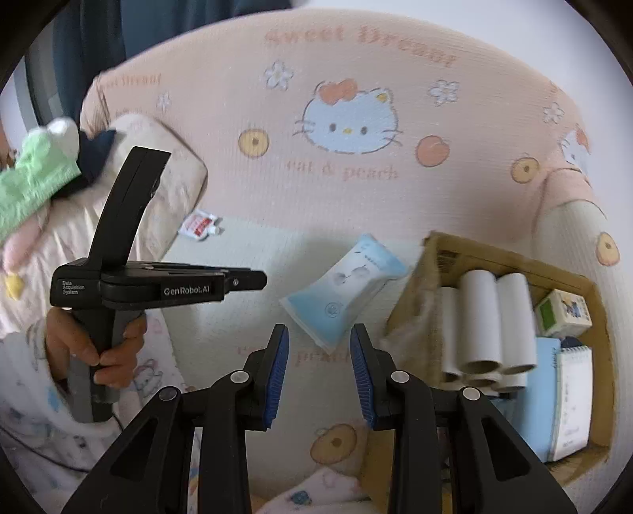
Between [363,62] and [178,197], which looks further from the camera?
[178,197]

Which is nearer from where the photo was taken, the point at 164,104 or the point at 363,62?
the point at 363,62

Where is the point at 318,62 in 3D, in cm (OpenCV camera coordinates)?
(0.1, -36.8, 31.9)

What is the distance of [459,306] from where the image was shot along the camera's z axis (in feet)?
0.694

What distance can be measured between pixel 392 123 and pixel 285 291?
1.192 feet

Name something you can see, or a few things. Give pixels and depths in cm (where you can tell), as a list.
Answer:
- green plush (36, 174)
- cardboard box (510, 257): 19.2 cm
- small carton (562, 312)

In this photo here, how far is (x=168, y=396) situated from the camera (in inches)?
2.33

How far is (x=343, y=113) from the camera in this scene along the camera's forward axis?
15.21 inches

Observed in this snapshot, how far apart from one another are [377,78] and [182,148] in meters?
0.445

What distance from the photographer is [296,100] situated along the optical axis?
378 mm

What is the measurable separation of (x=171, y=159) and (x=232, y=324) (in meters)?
0.398

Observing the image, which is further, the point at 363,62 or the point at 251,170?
the point at 251,170

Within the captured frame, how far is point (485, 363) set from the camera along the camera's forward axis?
17.1cm

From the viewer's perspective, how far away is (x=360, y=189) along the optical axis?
458 millimetres

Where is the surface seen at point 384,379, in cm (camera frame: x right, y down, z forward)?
(2.3, 3.8, 7.5)

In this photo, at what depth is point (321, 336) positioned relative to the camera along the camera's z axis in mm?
331

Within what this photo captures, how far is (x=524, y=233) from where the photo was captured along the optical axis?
351 mm

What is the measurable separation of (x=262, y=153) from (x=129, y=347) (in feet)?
1.414
